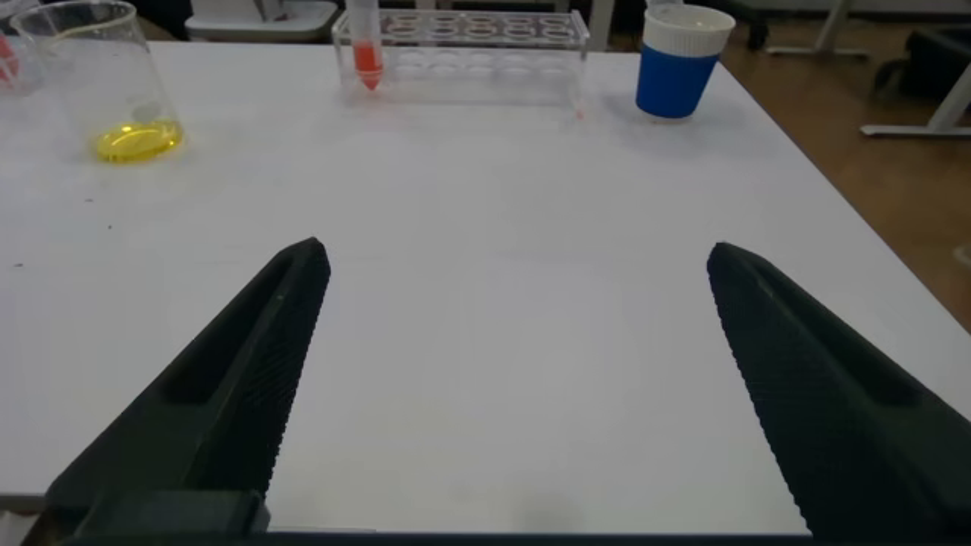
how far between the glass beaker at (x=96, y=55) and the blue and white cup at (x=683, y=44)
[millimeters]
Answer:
The distance is about 464 mm.
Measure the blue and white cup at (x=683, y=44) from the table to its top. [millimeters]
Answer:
It stands 92 mm high.
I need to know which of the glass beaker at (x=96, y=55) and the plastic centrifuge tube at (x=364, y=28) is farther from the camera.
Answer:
Looks like the plastic centrifuge tube.
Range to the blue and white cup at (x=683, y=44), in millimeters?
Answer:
The camera is 425 mm from the blue and white cup at (x=683, y=44).
